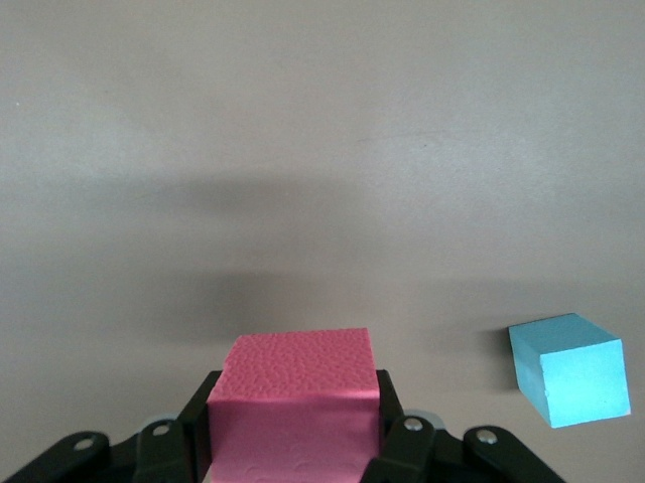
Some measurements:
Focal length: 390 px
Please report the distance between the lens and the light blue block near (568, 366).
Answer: 285 millimeters
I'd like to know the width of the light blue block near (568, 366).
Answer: 80 millimeters
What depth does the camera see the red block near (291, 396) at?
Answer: 131 millimeters
